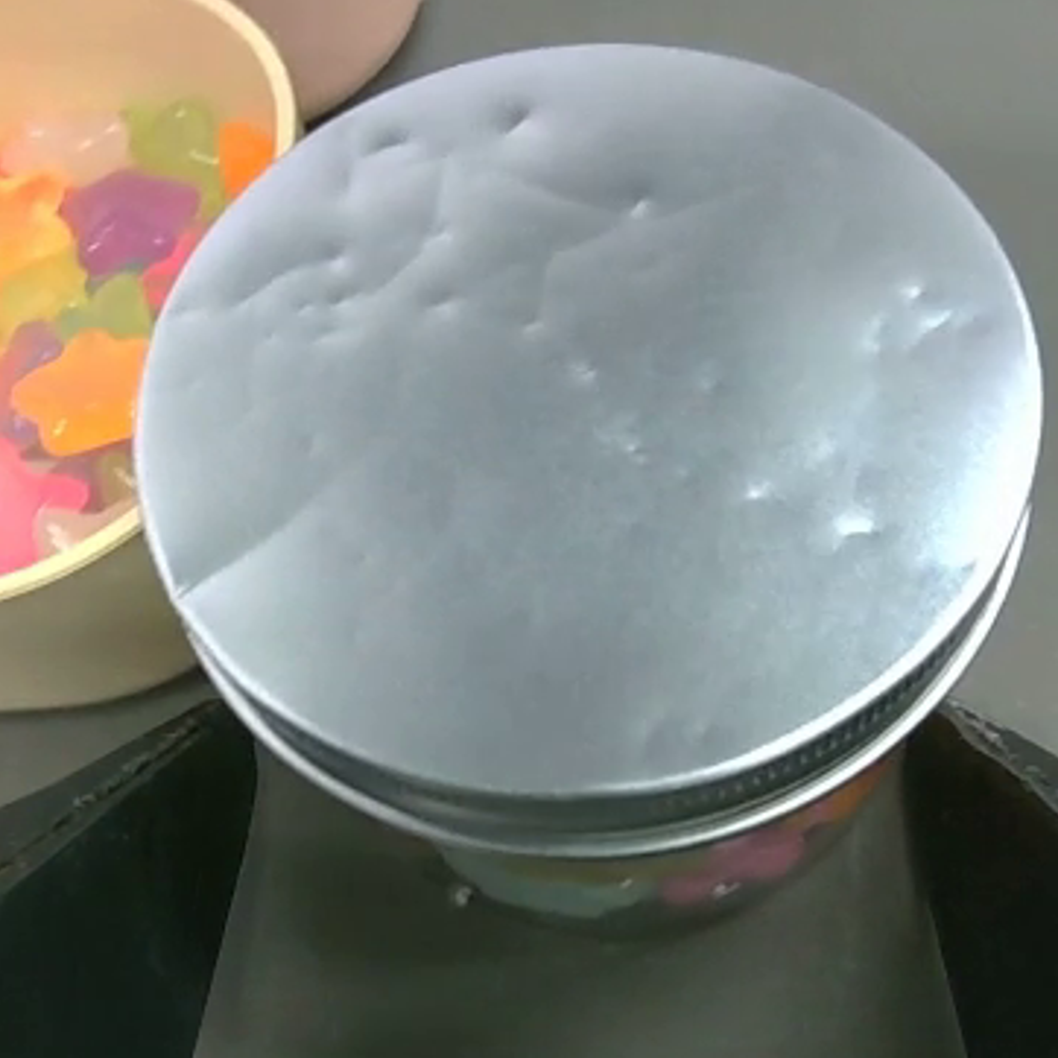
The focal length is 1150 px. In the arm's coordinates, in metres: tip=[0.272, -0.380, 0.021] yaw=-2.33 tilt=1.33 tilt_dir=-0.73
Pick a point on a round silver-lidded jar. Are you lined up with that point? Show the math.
Round silver-lidded jar: pixel (588, 419)
Going straight down, the gripper lands at: (574, 727)
Gap right in the picture ≈ 0.008 m
Gap up in the picture ≈ 0.006 m
Picture right, in the arm's axes = (cos(yaw), sin(yaw)) = (cos(-2.33), sin(-2.33)) = (-0.688, -0.725)
Picture up, in the arm's axes = (-sin(yaw), cos(yaw)) = (0.725, -0.688)
Move = gap right × picture right + gap up × picture up = 0.008 × (-0.688, -0.725) + 0.006 × (0.725, -0.688) = (-0.001, -0.010) m
Target = tip + move = (0.272, -0.380) + (-0.001, -0.010) = (0.271, -0.390) m
Distance to move = √((-0.001)² + (-0.010)²) = 0.010 m
Lined up (within 0.02 m)? 0.010 < 0.02, so yes
